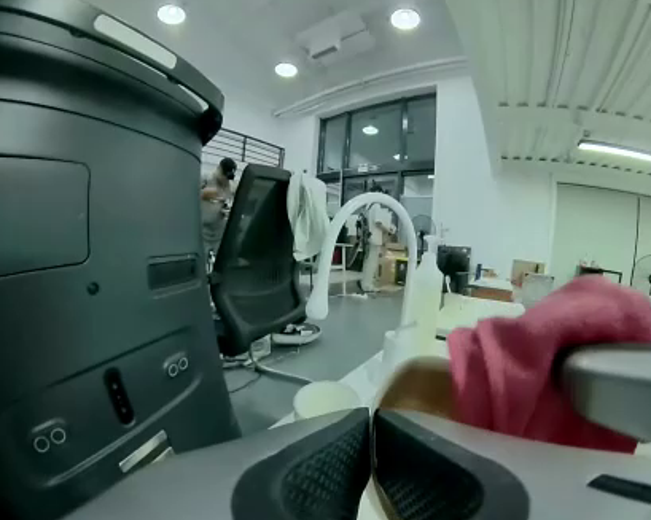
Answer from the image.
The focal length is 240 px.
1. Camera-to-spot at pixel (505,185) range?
3.92 metres
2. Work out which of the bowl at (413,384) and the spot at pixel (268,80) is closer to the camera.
the bowl at (413,384)
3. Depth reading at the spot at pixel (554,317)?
0.07 metres
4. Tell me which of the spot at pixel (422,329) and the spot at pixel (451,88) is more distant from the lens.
the spot at pixel (451,88)
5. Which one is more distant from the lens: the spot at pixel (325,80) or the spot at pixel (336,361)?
the spot at pixel (325,80)
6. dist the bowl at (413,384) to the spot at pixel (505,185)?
5.37 metres
